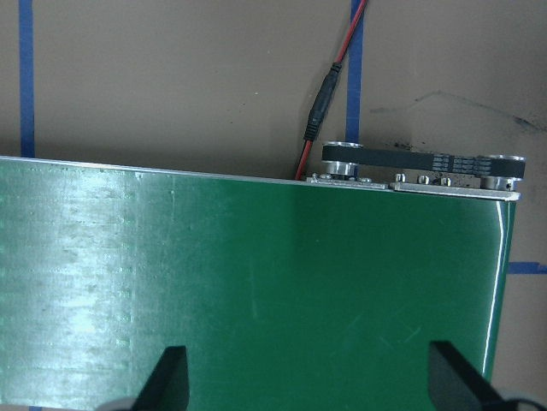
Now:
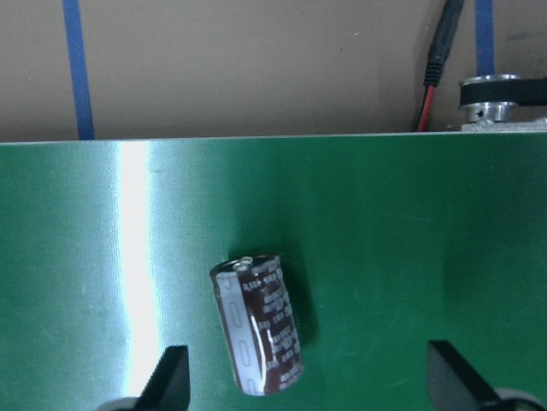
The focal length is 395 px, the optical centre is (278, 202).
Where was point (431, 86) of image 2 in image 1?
[308, 141]
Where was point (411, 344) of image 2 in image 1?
[259, 335]
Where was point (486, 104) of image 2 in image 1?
[338, 163]
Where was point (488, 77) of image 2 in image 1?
[340, 143]
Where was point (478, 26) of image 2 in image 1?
[348, 99]
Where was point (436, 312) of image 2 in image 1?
[279, 312]
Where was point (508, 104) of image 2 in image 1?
[353, 165]
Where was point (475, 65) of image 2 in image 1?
[344, 128]
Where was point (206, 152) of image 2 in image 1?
[116, 177]
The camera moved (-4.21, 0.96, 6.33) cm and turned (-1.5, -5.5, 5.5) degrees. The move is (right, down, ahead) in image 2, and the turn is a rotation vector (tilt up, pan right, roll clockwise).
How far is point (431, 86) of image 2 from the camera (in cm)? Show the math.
In image 1: (308, 141)
Lens distortion: small
Without the rotation = (308, 141) rotated by (1.5, 5.5, -5.5) degrees = (340, 125)
Parallax in x = 340 − 431 = -91 px
Pixels from centre = 340 − 278 = 62 px
Depth = (focal length × move right − pixels from centre × move ahead) / parallax = (395 × (-4.21) − 62 × 6.33) / (-91) = (-1662.95 − 392.46) / (-91) = -2055.41 / (-91) = 22.6 cm
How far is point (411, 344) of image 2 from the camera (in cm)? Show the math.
In image 1: (259, 335)
Lens distortion: small
Without the rotation = (259, 335) rotated by (1.5, 5.5, -5.5) degrees = (309, 323)
Parallax in x = 309 − 411 = -102 px
Pixels from centre = 309 − 278 = 31 px
Depth = (focal length × move right − pixels from centre × move ahead) / parallax = (395 × (-4.21) − 31 × 6.33) / (-102) = (-1662.95 − 196.23) / (-102) = -1859.18 / (-102) = 18.2 cm
